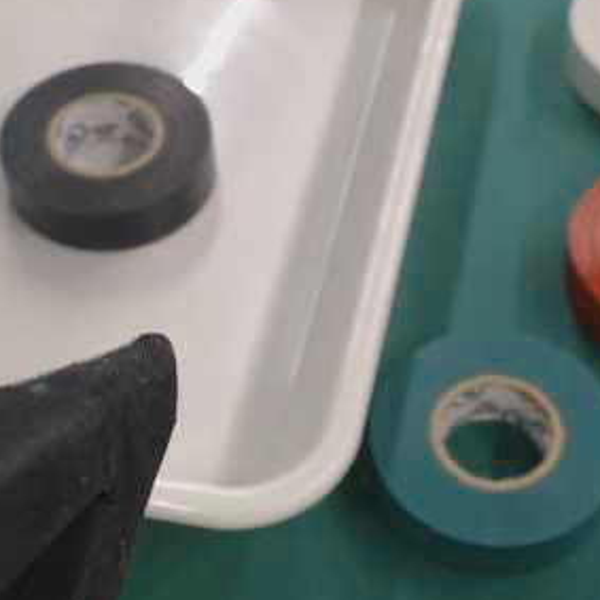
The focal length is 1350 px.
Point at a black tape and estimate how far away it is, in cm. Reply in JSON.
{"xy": [107, 149], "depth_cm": 44.6}
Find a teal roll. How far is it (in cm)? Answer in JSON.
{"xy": [520, 382], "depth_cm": 38.0}
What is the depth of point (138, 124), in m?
0.437
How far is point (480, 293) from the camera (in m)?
0.422
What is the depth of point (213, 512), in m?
0.326
